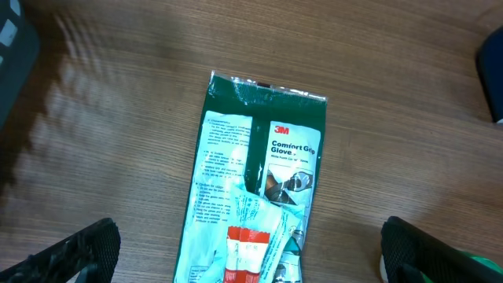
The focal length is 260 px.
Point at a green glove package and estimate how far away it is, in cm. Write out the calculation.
Location: (259, 148)
Opposite edges: (192, 177), (312, 197)
Size in pixels = sqrt((312 - 192)^2 + (197 - 177)^2) = 122 px
Actual size ≈ 12.6 cm
Distance = focal length * actual size / size in pixels = 260 * 12.6 / 122 = 26.9 cm
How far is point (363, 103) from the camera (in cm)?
31.2
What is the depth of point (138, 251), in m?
0.250
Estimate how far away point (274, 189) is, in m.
0.264
